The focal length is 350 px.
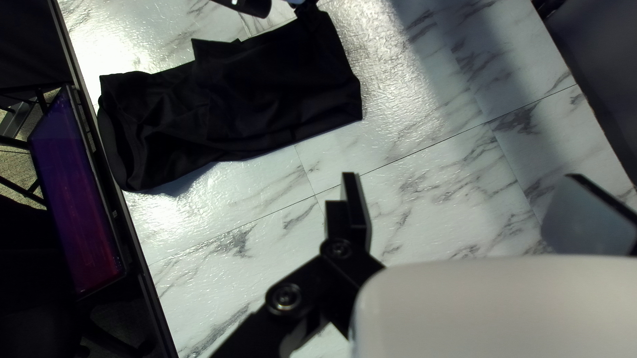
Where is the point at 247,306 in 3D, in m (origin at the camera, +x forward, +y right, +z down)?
(0.567, -0.098, 0.204)

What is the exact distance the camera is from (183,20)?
0.64 meters

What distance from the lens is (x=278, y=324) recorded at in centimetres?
9.2

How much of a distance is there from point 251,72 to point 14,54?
20.09 inches

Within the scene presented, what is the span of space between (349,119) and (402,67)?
13.0cm

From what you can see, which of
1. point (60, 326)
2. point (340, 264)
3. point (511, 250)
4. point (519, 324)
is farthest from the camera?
point (60, 326)

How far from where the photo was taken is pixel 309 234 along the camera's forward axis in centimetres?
57.2

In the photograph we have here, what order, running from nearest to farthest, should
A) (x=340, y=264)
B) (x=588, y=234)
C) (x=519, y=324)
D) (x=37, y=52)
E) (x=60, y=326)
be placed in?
(x=519, y=324) → (x=340, y=264) → (x=588, y=234) → (x=37, y=52) → (x=60, y=326)

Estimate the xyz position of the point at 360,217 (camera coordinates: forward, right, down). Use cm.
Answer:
(11.4, 1.7, 1.2)

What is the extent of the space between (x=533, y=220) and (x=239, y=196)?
1.548 ft

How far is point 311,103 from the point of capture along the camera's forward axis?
0.58 meters

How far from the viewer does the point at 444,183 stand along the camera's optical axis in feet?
1.85

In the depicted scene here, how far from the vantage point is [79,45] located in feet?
2.11

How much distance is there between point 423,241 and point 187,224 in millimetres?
390

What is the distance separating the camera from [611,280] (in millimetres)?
74

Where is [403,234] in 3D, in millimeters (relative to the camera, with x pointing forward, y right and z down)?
(561, 152, 86)

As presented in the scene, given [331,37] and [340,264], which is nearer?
[340,264]

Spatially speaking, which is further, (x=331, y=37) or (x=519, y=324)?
(x=331, y=37)

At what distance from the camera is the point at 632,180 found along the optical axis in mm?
545

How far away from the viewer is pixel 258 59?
55.0cm

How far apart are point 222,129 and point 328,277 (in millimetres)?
507

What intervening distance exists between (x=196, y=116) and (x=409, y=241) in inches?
15.90
